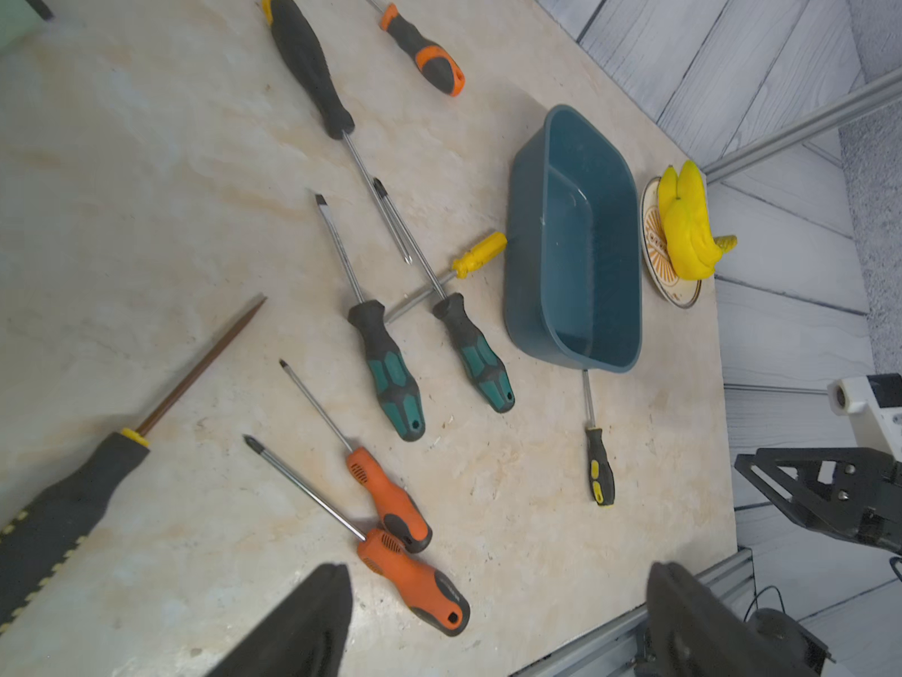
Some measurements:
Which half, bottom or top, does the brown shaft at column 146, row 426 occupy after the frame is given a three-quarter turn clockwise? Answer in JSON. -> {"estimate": "bottom"}
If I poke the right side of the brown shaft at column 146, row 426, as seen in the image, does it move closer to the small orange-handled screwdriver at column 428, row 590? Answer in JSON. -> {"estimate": "no"}
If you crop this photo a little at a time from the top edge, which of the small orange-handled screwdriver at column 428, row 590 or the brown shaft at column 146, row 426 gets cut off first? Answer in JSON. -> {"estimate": "the brown shaft"}
